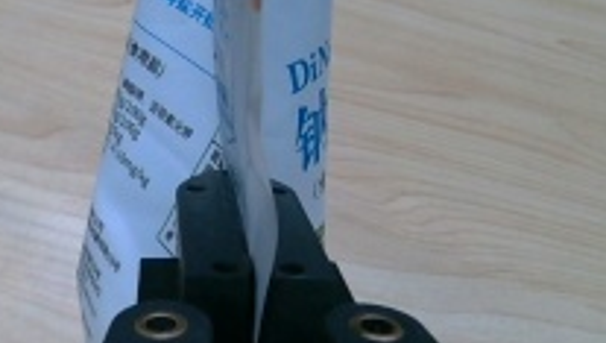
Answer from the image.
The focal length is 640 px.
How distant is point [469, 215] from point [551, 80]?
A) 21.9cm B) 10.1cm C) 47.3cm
B
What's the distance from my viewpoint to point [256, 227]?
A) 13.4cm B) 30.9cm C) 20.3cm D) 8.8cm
D
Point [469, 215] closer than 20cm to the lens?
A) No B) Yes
A
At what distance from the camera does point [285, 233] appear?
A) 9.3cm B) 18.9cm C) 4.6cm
A
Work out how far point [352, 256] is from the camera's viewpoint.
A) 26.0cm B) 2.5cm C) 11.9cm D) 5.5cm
A
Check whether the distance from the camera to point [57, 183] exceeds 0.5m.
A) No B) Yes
A
